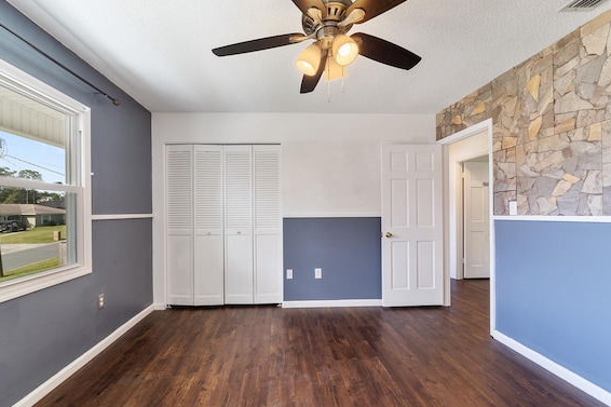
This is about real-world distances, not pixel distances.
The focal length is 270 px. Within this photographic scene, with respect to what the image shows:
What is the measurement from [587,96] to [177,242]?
3937 millimetres

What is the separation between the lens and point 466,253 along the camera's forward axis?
4.78 m

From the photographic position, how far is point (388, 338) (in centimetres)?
256

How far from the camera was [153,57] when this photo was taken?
2.07m

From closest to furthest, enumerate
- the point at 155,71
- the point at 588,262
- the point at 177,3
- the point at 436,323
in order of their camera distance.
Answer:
the point at 177,3 → the point at 588,262 → the point at 155,71 → the point at 436,323

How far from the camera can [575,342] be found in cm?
194

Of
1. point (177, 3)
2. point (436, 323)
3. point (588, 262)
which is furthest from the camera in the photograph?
point (436, 323)

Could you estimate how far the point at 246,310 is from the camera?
125 inches

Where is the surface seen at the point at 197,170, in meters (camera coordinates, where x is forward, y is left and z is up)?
(3.28, 1.38, 0.42)

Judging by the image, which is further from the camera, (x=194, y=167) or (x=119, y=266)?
(x=194, y=167)

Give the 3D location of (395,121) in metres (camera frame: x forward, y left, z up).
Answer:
(3.56, -1.15, 1.05)

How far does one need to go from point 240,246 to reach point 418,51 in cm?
268

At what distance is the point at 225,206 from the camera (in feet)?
10.8

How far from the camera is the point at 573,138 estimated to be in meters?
2.01

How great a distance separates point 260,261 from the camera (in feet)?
10.9

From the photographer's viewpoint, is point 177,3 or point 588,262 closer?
point 177,3

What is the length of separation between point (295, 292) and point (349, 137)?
2090 millimetres

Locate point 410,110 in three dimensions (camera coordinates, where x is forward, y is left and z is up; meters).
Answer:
(3.44, -1.29, 1.15)

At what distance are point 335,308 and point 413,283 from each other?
1038 millimetres

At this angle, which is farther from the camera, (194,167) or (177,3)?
(194,167)

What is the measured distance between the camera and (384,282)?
11.1 ft

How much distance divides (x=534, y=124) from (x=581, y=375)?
6.04ft

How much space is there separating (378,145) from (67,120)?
10.5 ft
